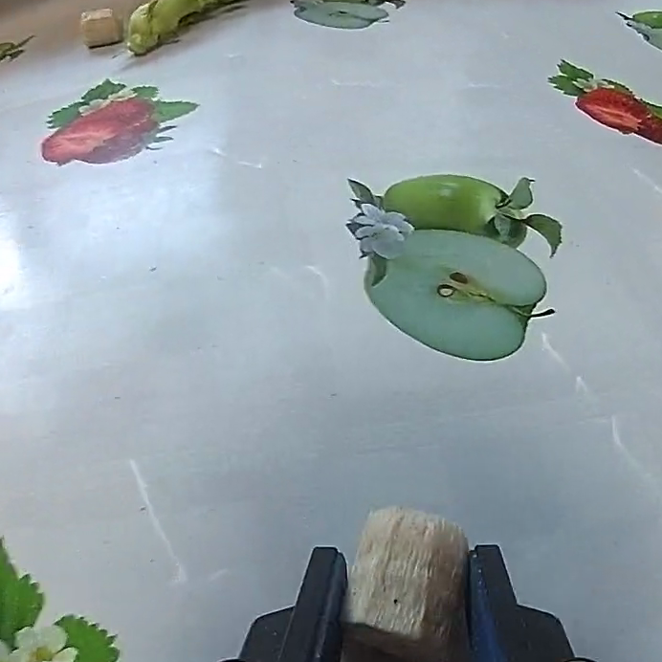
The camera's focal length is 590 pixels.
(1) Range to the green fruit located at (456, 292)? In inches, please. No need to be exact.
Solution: Relative to the camera, the green fruit located at (456, 292) sits at a depth of 7 in.
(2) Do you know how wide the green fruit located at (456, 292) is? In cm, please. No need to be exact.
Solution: The width of the green fruit located at (456, 292) is 5 cm.
